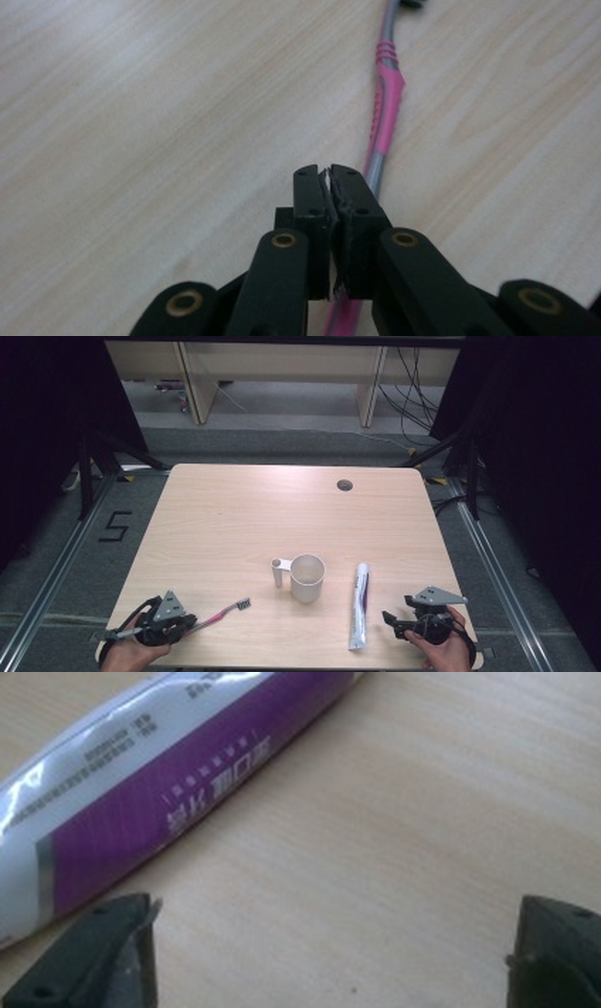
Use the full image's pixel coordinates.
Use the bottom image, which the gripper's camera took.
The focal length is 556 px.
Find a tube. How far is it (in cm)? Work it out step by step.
Pixel: (164, 777)
Opposite edges: (18, 769), (107, 887)
Span in pixels = √((107 - 18)² + (887 - 769)²) = 148 px
True span ≈ 3.4 cm
Depth = focal length × true span / span in pixels = 556 × 3.4 / 148 = 12.8 cm
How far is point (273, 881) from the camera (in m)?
0.145
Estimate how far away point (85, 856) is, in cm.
12.9
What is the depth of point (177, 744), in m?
0.137
